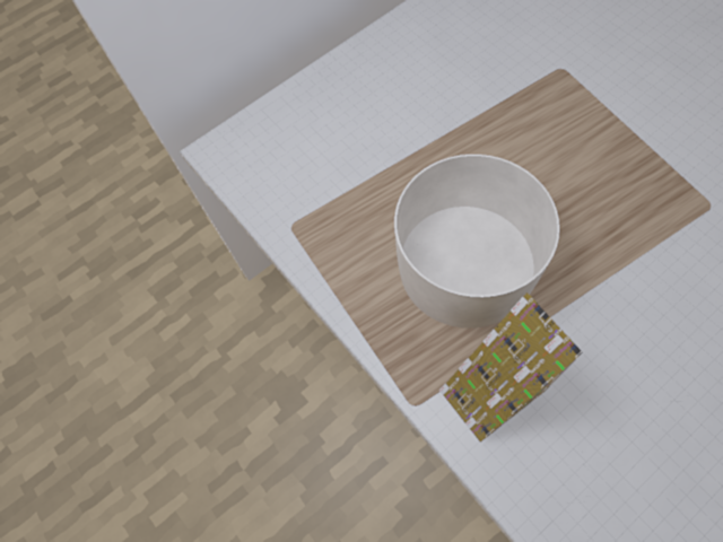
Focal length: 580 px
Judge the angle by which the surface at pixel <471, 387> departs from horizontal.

60°

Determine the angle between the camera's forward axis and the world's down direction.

25°

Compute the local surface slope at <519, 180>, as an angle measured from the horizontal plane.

89°

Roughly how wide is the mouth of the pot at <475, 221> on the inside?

0.199 m

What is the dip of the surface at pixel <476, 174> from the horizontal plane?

89°

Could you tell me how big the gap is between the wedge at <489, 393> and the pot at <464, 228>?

0.025 m

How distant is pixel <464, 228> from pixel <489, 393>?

0.264 m

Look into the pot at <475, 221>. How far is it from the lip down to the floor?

0.124 m

